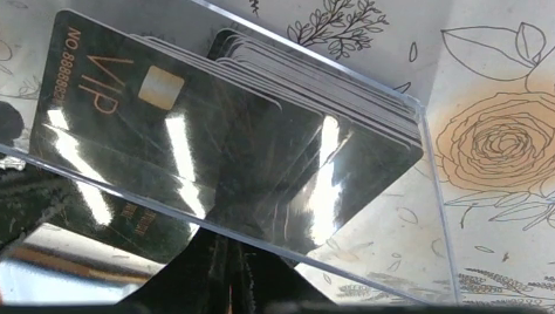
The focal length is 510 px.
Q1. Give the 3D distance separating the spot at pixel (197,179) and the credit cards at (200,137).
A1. around 0.4 inches

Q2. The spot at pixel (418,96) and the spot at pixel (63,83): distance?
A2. around 3.6 inches

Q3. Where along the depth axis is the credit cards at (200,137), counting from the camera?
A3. around 4.4 inches

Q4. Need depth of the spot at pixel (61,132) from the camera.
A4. around 4.3 inches

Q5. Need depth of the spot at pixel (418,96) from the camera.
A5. around 5.5 inches

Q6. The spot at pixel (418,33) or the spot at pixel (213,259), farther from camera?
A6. the spot at pixel (418,33)

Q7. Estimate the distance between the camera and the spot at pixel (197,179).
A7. around 4.5 inches

